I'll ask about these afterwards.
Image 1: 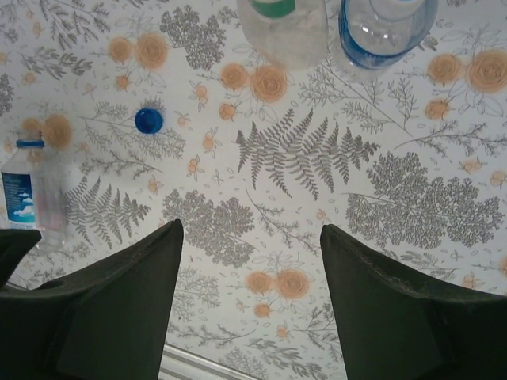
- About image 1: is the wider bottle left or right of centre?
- Left
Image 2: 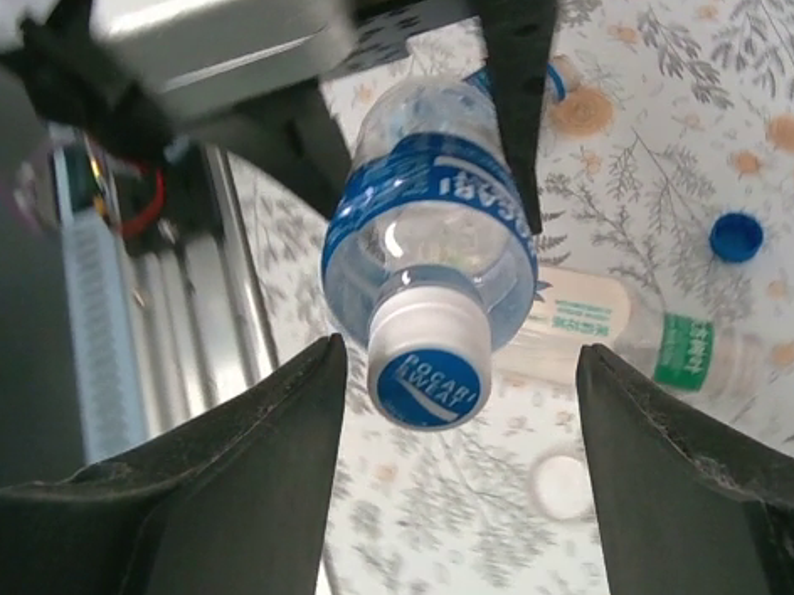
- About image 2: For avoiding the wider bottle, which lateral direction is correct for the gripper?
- Left
